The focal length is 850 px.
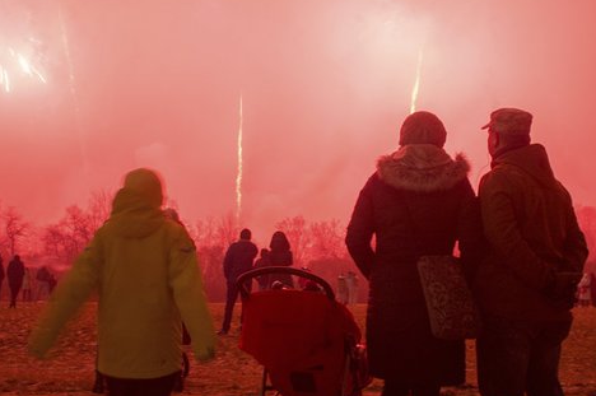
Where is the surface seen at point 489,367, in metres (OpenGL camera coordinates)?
(1.07, -0.94, -4.78)

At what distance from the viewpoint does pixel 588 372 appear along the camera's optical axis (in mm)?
12715

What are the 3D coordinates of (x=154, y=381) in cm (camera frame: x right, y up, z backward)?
(-78, -99, -459)

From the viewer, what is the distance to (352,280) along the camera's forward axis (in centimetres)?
4701

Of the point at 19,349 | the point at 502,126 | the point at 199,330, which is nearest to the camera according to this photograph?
the point at 199,330

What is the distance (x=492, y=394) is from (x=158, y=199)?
2.16m

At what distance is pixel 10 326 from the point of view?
73.3ft

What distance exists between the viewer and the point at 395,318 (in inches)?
189

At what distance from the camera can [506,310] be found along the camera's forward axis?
4711 millimetres

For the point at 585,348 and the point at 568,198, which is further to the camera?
the point at 585,348

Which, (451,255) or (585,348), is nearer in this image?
(451,255)

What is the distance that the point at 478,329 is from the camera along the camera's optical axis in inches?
185

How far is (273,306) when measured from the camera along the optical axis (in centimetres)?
502

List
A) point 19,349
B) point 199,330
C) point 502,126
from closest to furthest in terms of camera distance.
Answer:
point 199,330
point 502,126
point 19,349

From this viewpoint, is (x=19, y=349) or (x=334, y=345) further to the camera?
(x=19, y=349)

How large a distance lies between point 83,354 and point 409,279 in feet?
39.3

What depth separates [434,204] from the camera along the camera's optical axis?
4868mm

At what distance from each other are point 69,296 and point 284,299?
48.5 inches

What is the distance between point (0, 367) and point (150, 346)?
9434mm

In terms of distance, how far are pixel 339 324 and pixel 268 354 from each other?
1.52 ft

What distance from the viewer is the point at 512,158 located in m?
5.04

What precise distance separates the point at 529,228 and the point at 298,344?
149 centimetres

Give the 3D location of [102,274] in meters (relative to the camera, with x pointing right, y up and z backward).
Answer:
(-1.10, -0.43, -4.76)
